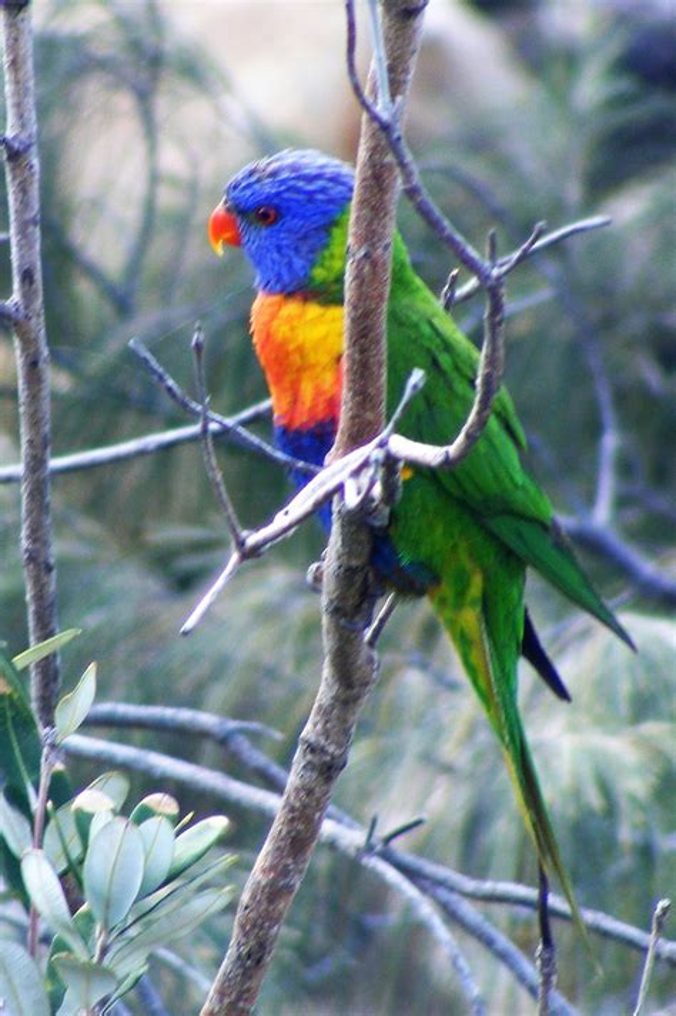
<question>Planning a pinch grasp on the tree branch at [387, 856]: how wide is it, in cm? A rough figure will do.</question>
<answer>1 centimeter</answer>
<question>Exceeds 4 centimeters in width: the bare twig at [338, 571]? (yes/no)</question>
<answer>no</answer>
